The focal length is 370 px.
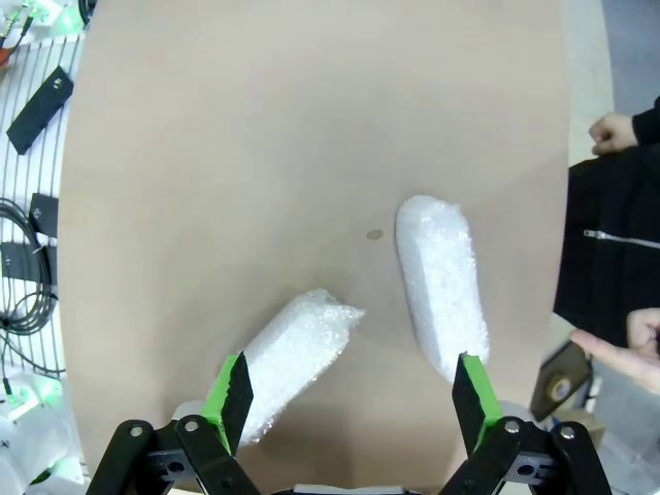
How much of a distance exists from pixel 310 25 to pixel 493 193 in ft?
0.89

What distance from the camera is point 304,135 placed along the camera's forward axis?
0.36 metres

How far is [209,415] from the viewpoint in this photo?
0.325ft

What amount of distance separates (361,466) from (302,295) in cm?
23.5

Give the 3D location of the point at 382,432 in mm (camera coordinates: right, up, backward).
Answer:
(62, -210, -407)

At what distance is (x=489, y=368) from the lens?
16.14 inches

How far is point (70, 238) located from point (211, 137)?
199 mm

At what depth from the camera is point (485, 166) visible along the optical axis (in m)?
0.38

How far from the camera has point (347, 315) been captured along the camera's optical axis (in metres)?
0.32

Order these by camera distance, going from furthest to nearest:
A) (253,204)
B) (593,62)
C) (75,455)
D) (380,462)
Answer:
(593,62) → (75,455) → (380,462) → (253,204)

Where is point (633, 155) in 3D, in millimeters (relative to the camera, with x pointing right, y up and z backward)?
(451, 149, -409)

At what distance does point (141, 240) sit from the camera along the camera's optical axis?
35.7cm

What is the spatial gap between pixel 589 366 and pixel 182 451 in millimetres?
1998

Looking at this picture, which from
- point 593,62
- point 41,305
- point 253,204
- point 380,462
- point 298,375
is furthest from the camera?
point 593,62

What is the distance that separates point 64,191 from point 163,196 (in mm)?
129

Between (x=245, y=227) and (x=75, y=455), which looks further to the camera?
(x=75, y=455)

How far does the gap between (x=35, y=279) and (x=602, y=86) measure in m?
2.11

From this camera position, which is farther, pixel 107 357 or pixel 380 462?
pixel 380 462

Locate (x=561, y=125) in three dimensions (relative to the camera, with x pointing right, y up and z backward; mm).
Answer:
(287, 161, -382)

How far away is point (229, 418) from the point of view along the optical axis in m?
0.11

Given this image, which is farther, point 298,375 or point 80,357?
point 80,357

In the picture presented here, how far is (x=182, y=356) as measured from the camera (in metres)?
0.38

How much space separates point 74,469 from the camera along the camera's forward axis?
508mm
